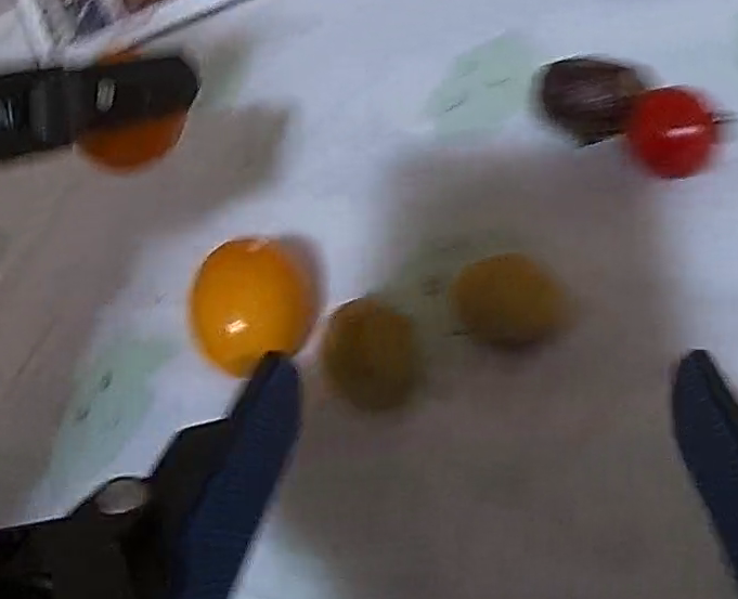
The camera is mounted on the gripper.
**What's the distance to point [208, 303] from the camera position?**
roughly 18.7 cm

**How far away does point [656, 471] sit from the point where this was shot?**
roughly 14.1 cm

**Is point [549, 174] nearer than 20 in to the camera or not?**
yes

